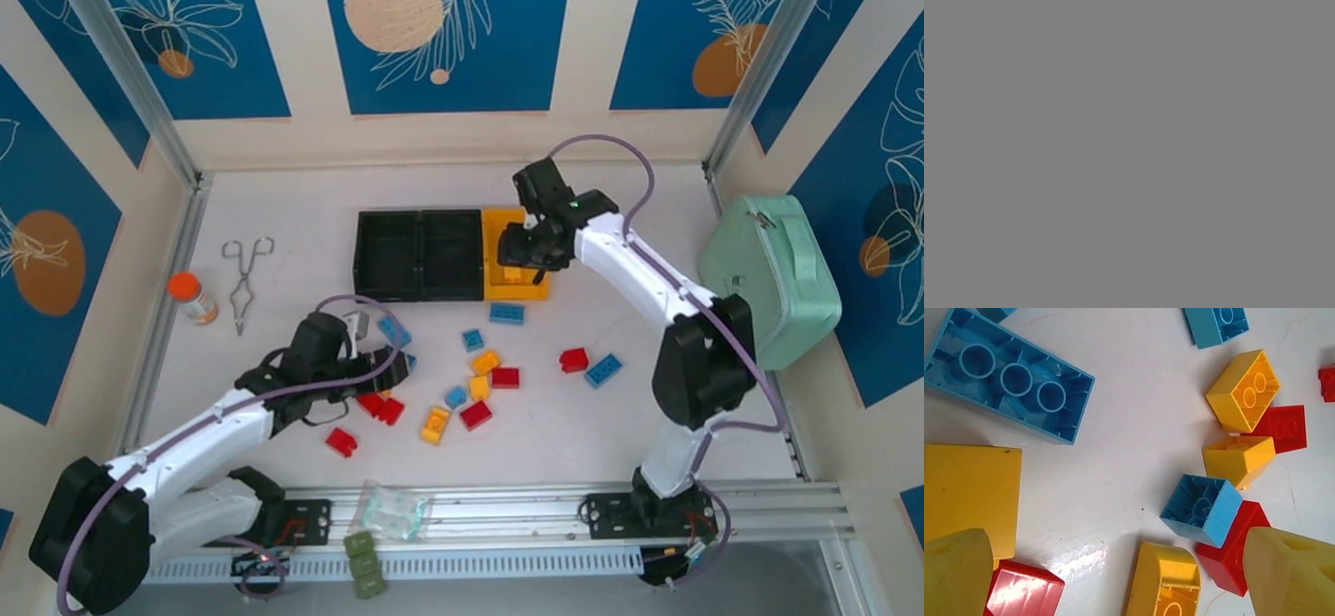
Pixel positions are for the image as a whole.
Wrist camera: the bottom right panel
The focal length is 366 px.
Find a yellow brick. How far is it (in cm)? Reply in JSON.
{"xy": [1161, 597], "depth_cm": 18.1}
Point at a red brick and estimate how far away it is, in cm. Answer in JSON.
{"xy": [1022, 601], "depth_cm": 14.4}
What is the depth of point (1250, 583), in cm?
9.0
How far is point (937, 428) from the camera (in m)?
0.143
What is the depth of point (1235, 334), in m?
0.225
